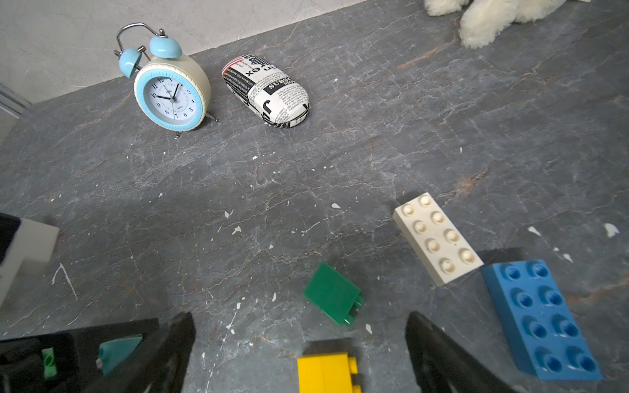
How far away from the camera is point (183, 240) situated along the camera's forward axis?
0.256 metres

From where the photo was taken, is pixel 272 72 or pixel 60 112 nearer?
pixel 272 72

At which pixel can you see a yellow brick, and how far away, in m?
[327,372], 0.160 m

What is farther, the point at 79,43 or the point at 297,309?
the point at 79,43

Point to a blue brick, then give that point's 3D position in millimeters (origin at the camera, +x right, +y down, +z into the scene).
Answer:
(541, 319), at (152, 73, 141)

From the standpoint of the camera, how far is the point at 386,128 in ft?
0.824

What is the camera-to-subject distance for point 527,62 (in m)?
0.241

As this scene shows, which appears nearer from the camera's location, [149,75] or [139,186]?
[149,75]

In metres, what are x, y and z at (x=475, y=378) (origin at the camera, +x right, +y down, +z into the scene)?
(0.047, 0.046, 0.060)

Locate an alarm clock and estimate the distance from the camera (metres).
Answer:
(170, 91), 0.283 metres

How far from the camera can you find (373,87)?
0.280 m

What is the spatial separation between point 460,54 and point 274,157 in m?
0.256

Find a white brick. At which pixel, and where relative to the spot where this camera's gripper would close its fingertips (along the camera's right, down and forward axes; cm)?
[437,238], offset (10.7, -2.0, 8.0)

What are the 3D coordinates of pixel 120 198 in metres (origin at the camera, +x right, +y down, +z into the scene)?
(-0.256, 0.003, 0.310)

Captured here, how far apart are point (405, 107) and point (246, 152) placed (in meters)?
0.201

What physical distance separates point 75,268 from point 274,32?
0.441 meters

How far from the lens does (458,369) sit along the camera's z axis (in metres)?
0.065

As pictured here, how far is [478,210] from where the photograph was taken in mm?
194

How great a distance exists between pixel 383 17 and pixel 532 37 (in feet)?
0.597

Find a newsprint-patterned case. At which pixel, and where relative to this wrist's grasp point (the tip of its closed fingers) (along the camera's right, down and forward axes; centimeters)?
(267,89), offset (-4.4, -17.2, 17.4)

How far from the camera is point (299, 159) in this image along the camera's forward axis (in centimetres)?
26.4

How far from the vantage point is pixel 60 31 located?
0.422 meters

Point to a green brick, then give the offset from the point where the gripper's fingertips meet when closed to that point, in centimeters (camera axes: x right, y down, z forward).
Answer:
(332, 298), offset (2.3, 2.7, 8.5)
